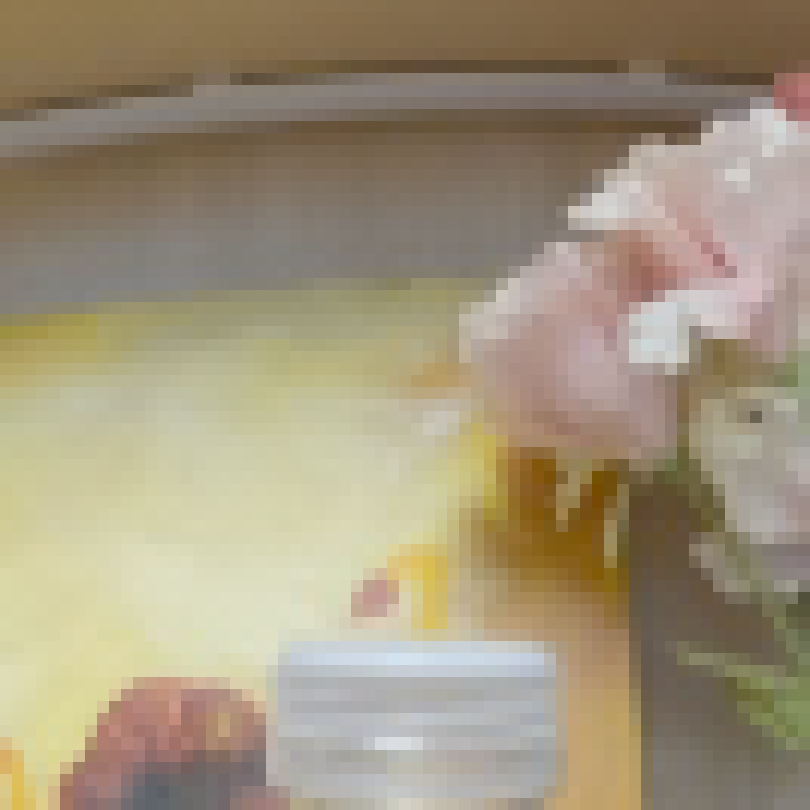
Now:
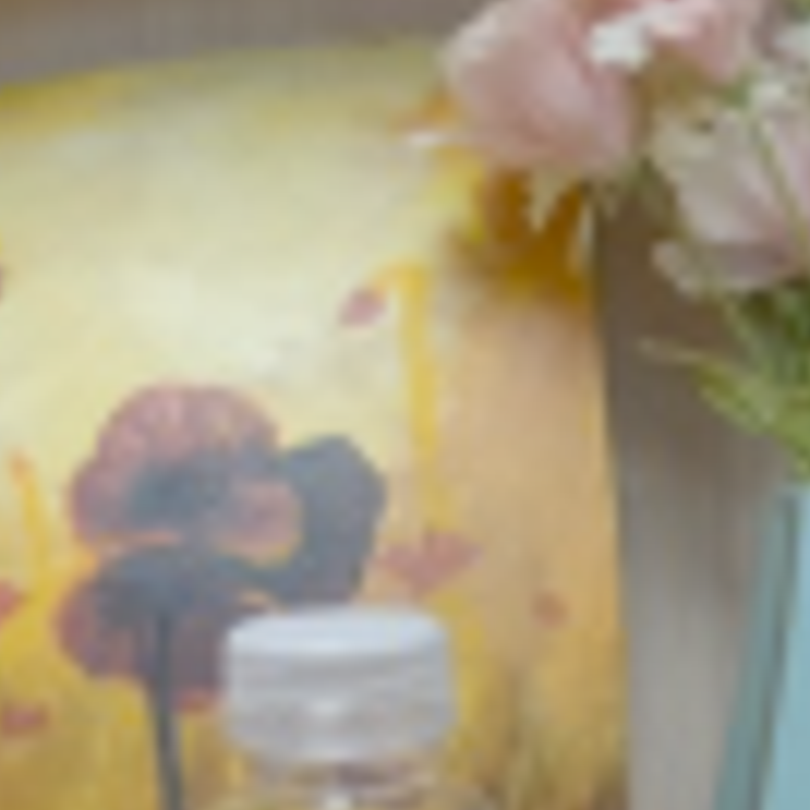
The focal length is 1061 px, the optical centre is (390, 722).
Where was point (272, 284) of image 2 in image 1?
[278, 569]
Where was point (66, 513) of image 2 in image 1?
out of view
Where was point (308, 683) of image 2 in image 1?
moved
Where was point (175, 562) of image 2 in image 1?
out of view
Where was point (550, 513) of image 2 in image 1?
out of view
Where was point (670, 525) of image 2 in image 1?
out of view
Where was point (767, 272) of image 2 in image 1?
out of view
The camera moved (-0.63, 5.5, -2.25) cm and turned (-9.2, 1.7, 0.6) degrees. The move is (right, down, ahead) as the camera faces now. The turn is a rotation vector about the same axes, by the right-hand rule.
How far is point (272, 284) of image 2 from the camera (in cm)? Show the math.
Same point in image 1: (278, 569)
Lens distortion: too large to triangulate
Depth by eye: about 37.9 cm
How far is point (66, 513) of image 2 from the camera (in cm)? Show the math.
Same point in image 1: out of view, so can't triangulate
Depth by eye: about 38.6 cm
